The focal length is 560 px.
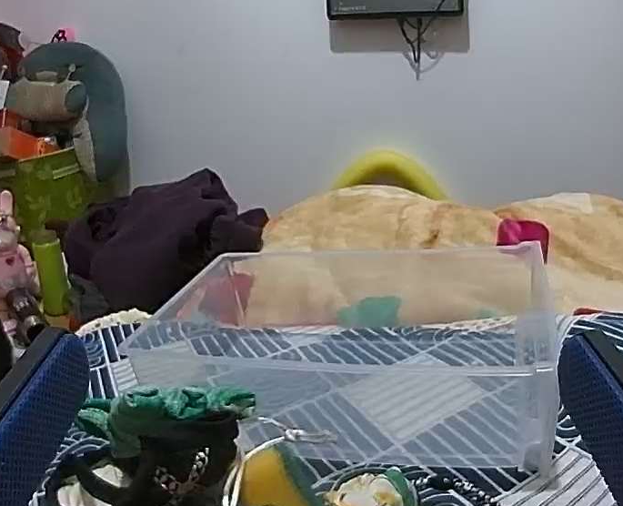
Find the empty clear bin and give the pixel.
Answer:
[364, 365]

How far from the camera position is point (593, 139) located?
4.899ft

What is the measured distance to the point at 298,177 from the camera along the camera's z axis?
179.5 cm

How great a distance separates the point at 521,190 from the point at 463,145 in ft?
0.745

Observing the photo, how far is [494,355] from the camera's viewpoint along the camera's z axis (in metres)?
0.394

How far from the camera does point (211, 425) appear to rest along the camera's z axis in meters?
0.240

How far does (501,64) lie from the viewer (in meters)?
1.497

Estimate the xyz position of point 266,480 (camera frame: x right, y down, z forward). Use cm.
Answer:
(-2.0, 10.1, 23.4)

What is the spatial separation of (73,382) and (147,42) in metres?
1.894

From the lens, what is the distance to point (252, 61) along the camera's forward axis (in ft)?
5.574

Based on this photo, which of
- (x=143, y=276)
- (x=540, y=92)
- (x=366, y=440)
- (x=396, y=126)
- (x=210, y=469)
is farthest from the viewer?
(x=396, y=126)

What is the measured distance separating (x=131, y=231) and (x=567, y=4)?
1.319 meters

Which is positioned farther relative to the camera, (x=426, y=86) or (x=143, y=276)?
(x=426, y=86)

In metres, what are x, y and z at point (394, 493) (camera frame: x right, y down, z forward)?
(0.034, 0.103, 0.223)

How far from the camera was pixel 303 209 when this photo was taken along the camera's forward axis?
1.017 meters

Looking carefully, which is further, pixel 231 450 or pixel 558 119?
pixel 558 119

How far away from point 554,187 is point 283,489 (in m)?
1.563

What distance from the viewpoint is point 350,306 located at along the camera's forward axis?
1.503 feet
